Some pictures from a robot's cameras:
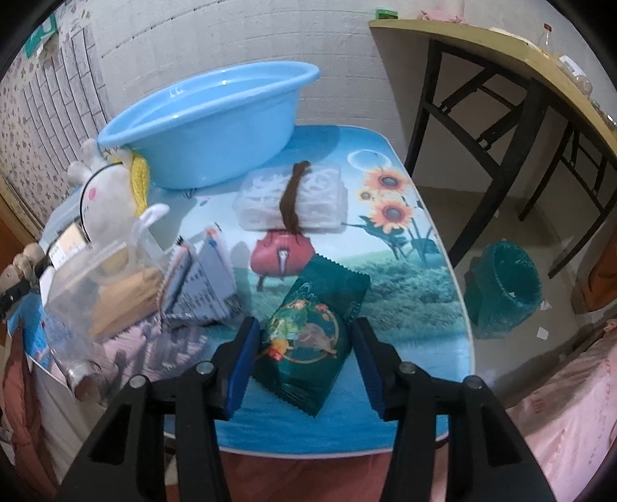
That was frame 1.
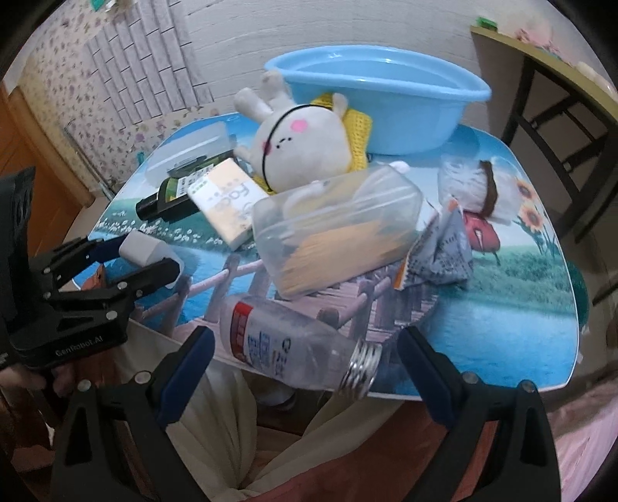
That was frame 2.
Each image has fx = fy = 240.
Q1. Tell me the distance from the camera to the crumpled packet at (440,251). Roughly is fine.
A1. 125 mm

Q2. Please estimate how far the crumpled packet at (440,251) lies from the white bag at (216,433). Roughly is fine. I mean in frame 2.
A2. 263 mm

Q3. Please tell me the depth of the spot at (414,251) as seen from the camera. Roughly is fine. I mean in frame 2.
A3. 131 mm

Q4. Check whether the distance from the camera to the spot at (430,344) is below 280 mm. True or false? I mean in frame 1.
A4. True

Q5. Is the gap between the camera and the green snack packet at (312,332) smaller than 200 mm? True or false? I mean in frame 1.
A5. True

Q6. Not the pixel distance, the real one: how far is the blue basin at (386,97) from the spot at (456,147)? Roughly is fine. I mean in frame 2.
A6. 155 mm

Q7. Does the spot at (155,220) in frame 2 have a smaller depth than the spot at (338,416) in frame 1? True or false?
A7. False

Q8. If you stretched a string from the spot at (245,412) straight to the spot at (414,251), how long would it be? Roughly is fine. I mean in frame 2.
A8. 259 mm

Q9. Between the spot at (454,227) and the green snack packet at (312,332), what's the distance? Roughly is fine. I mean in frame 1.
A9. 966 mm

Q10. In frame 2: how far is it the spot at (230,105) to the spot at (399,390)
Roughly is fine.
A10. 967 mm

